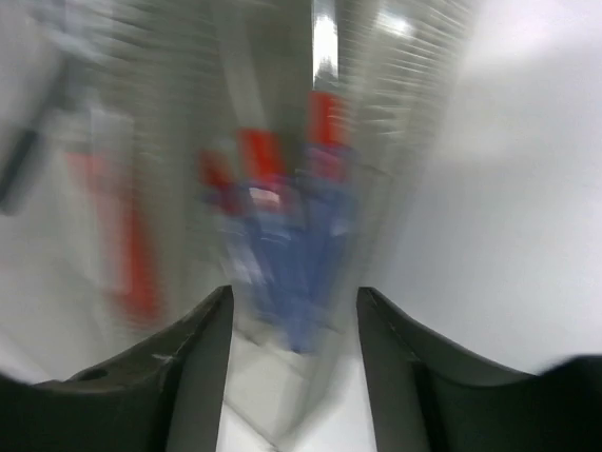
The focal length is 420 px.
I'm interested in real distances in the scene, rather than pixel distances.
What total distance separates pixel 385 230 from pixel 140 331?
154mm

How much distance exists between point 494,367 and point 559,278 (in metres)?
0.164

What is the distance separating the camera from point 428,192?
242mm

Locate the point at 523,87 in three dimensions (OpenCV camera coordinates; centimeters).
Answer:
(10.9, -6.8, 20.3)

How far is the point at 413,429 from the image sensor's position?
0.249 feet

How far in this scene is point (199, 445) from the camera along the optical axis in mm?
94

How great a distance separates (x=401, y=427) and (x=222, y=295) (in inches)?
2.70

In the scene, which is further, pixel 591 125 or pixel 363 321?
pixel 591 125

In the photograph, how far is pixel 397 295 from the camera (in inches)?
10.51

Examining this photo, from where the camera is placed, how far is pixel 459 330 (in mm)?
247

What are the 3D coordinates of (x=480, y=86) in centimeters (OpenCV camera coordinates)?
(9.3, -7.2, 21.4)

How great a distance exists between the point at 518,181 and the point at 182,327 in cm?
18.5

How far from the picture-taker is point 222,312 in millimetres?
124

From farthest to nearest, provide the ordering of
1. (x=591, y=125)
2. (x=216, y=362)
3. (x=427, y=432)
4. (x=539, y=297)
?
(x=539, y=297), (x=591, y=125), (x=216, y=362), (x=427, y=432)

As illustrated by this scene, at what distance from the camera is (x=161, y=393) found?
68mm

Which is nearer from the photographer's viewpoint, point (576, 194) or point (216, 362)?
point (216, 362)

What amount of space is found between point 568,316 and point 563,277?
0.069ft

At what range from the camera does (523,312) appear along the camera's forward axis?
0.223 meters

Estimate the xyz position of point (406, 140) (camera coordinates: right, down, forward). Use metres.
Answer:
(0.061, -0.050, 0.242)

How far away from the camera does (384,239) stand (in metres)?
0.266

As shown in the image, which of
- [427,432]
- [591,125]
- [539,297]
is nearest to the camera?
[427,432]

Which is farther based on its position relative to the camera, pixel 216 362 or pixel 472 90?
pixel 472 90

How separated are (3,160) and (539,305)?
0.326 m
